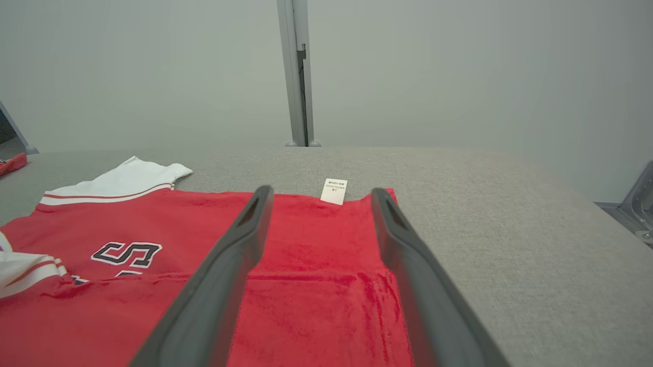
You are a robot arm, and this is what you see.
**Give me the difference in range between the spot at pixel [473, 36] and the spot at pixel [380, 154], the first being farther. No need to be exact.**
roughly 141 mm

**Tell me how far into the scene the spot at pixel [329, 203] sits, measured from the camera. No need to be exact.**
roughly 269 mm

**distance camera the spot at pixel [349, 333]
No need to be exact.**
roughly 161 mm

